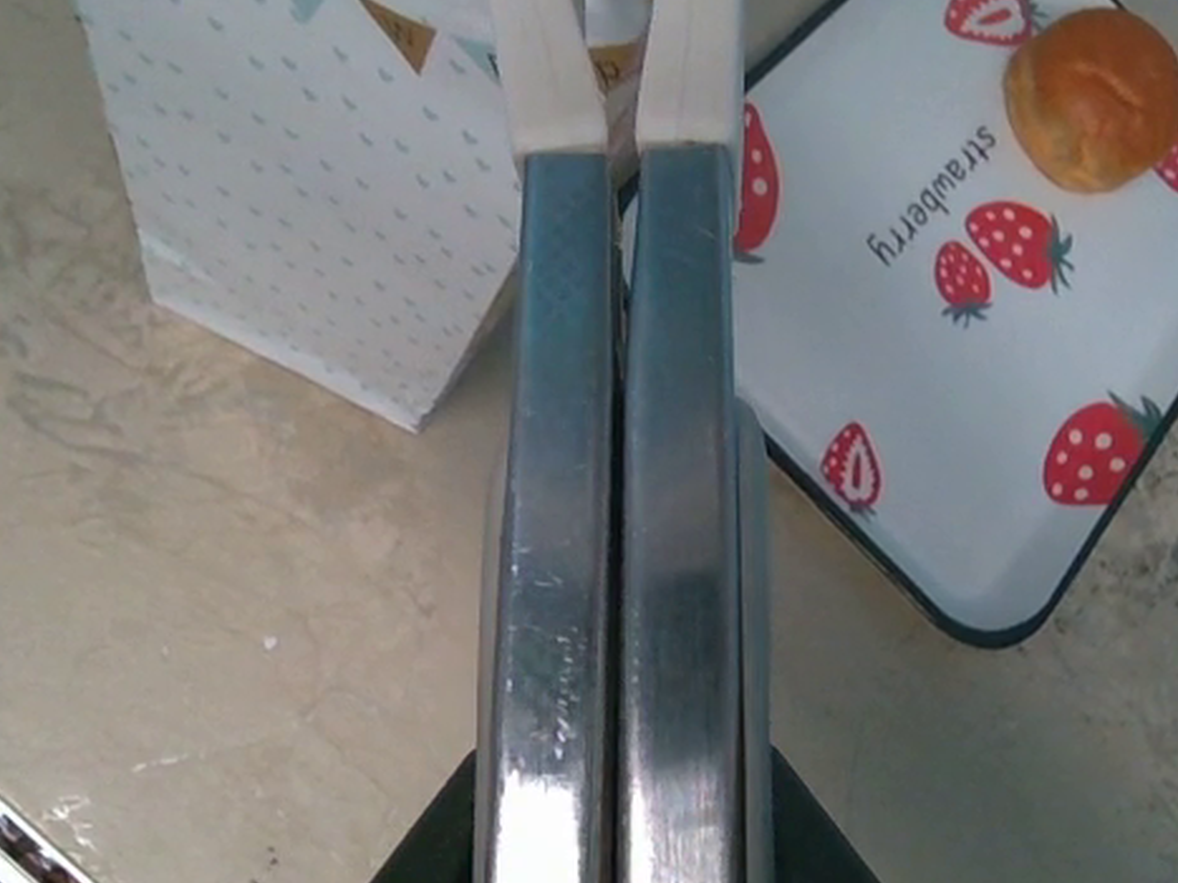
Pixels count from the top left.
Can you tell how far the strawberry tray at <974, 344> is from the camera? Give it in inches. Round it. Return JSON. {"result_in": 19}
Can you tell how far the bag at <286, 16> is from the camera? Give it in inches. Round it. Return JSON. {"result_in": 7}
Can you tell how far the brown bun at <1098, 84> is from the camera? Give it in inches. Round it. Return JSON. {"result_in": 19}
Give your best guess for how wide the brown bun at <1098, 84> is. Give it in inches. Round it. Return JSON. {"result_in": 3}
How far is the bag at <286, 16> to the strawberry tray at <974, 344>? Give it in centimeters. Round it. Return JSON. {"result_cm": 38}
